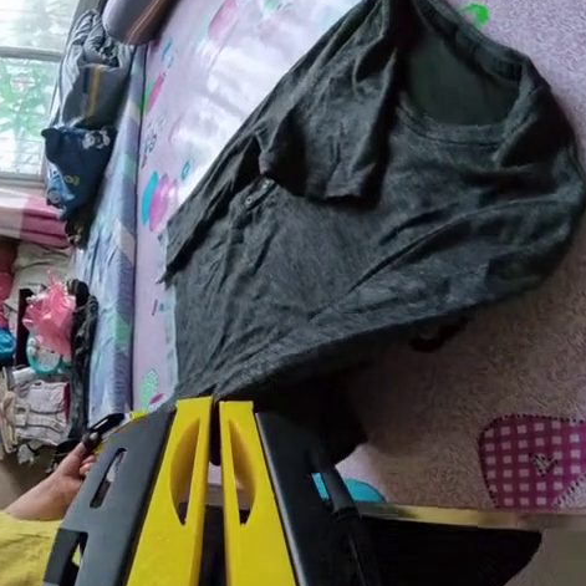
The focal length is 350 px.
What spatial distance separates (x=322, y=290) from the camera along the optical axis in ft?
1.106

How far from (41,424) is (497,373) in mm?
1790

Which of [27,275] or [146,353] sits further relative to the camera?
[27,275]

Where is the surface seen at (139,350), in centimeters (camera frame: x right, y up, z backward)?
(-34.8, -12.0, -75.0)

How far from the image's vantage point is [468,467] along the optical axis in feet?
0.682

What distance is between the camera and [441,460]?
22.3cm

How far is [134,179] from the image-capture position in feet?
3.178

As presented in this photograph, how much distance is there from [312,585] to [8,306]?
8.347 ft

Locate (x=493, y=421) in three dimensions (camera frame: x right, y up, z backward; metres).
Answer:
(0.134, -0.071, -0.206)

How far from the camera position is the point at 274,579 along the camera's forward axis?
5.3cm

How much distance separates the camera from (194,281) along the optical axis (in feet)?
1.819

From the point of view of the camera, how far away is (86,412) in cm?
95.6

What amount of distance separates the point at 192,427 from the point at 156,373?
612mm

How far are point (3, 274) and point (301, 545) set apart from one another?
8.968 feet

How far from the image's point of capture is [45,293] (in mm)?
1375

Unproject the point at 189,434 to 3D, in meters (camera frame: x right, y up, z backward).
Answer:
(-0.029, -0.040, -0.091)

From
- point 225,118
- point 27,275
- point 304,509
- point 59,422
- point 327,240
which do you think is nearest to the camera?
point 304,509

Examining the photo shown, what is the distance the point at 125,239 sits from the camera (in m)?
0.861

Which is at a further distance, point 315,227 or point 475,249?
point 315,227

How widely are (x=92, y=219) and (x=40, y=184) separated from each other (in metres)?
1.223

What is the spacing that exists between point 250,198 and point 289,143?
92mm

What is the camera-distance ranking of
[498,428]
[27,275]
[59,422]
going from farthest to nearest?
[27,275]
[59,422]
[498,428]

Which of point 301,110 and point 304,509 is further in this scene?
point 301,110
